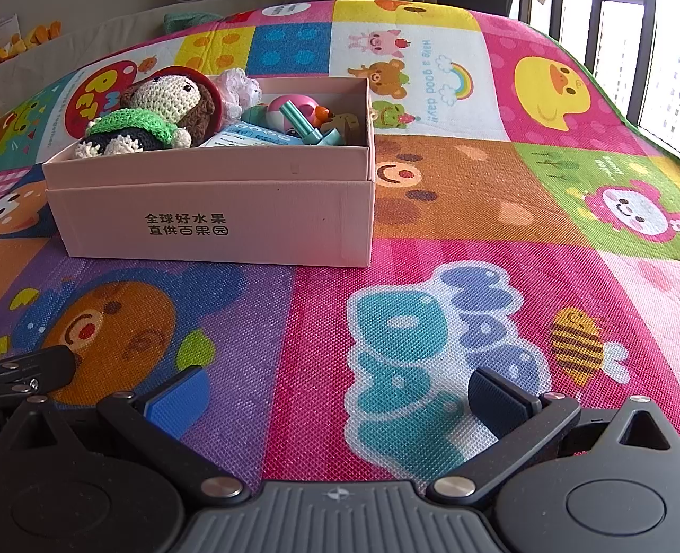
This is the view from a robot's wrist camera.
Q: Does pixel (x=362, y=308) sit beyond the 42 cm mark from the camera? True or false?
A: False
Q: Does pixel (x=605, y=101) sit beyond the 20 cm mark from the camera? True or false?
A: True
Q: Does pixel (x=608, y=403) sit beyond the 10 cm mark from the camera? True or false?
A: True
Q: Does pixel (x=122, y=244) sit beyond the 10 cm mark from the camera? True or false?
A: True
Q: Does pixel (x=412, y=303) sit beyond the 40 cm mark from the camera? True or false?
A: False
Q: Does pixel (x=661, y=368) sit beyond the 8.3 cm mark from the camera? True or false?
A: True
